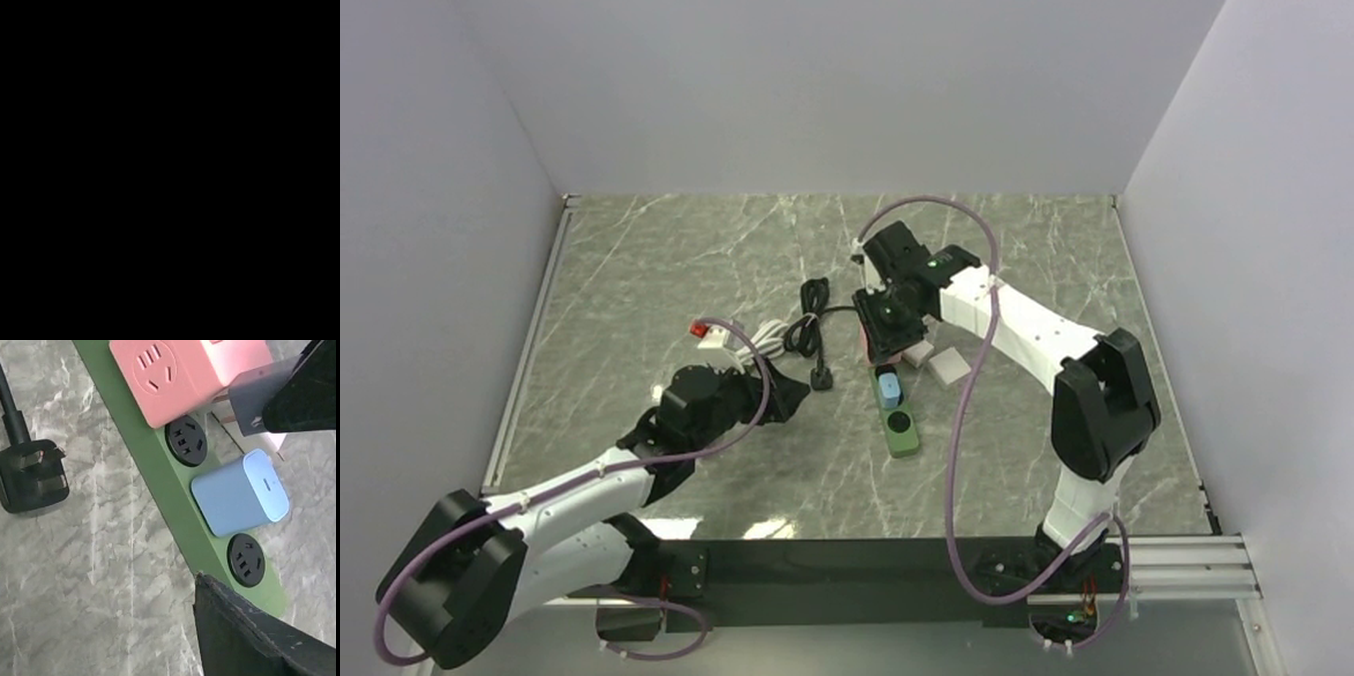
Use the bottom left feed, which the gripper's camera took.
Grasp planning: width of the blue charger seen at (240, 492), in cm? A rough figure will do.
5 cm

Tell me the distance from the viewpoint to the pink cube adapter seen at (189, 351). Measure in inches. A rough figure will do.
9 in

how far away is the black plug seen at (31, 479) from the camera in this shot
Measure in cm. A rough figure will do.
23 cm

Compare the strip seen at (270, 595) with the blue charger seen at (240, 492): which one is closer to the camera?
the blue charger

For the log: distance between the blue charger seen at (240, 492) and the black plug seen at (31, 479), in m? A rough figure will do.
0.12 m

